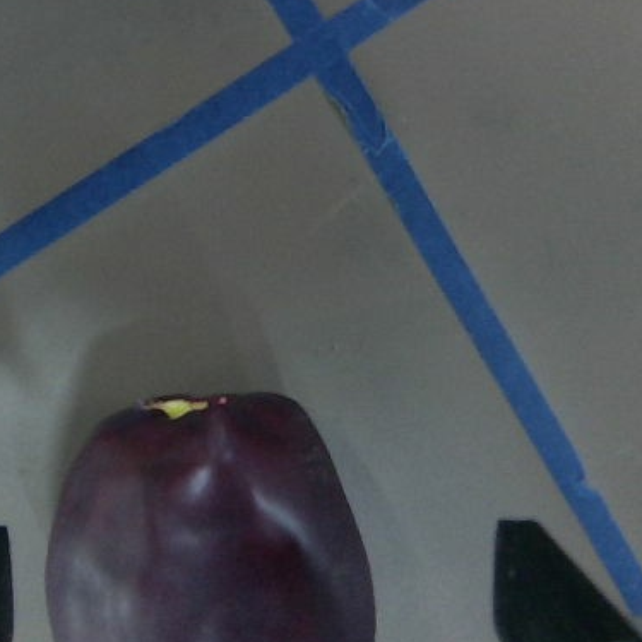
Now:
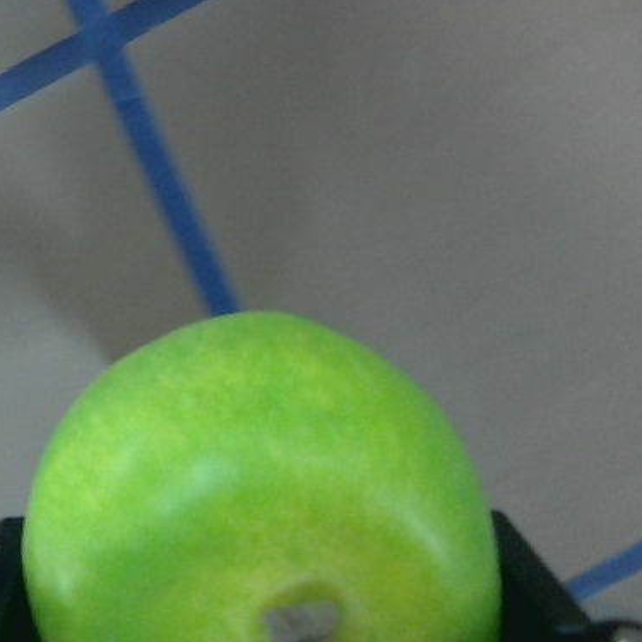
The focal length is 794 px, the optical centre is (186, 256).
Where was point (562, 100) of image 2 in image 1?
out of view
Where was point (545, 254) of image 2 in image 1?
out of view
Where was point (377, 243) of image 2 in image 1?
out of view
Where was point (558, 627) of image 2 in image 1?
on the gripper
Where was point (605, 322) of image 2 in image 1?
out of view
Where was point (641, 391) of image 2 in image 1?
out of view
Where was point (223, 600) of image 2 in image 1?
out of view
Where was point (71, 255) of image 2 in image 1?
out of view
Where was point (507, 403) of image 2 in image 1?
out of view
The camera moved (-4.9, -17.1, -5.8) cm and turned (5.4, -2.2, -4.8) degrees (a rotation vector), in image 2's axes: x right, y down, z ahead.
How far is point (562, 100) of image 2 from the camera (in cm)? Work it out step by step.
Match in image 1: out of view, so can't triangulate
Estimated depth ≈ 24.7 cm
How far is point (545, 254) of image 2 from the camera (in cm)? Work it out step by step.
Match in image 1: out of view, so can't triangulate
Estimated depth ≈ 25.2 cm
